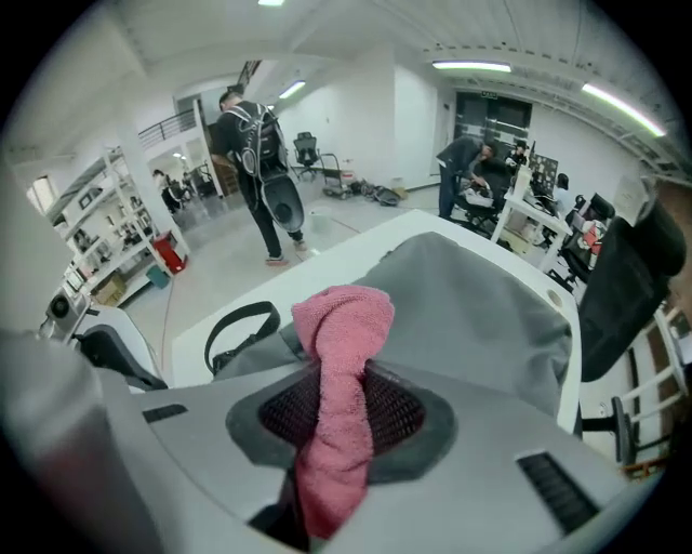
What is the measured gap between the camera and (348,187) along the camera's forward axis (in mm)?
2823

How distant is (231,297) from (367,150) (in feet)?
10.710

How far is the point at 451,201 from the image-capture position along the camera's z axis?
177.6 cm

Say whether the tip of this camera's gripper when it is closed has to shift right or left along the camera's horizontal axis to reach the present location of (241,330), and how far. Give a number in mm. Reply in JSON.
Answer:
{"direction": "left", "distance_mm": 168}

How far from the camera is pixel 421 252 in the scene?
0.655 ft

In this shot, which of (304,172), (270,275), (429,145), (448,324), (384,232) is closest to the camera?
(448,324)

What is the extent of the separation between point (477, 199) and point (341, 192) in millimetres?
2202

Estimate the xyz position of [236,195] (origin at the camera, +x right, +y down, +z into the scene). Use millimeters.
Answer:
(-2912, -2317, 3634)

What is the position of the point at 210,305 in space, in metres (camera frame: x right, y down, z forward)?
(-1.282, 0.233, 1.299)

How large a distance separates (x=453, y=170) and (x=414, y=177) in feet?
5.502

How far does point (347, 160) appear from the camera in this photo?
2.727m

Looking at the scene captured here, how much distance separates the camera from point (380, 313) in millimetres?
96

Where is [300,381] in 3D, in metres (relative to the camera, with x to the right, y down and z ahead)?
(-0.023, 0.052, 0.075)

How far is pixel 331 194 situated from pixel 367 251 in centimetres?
315.8

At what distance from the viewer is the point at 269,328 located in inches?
9.06

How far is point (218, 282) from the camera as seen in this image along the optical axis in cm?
151.6

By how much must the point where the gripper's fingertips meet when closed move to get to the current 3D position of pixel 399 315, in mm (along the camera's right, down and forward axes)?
(63, -18, 52)

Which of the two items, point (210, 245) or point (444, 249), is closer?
point (444, 249)

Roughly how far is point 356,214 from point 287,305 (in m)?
2.374

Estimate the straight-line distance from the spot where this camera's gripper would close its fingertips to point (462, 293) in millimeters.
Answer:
168

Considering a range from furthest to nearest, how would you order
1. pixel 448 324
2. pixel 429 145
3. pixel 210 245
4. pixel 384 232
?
pixel 429 145 → pixel 210 245 → pixel 384 232 → pixel 448 324

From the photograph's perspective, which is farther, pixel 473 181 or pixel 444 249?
pixel 473 181

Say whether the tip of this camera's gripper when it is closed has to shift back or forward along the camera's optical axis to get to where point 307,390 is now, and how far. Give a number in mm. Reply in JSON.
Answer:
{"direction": "back", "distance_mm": 27}

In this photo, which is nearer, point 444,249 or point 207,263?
point 444,249

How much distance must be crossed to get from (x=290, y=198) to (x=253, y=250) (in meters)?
1.000

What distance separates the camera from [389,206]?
8.575 ft

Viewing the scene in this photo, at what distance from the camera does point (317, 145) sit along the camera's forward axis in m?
3.420
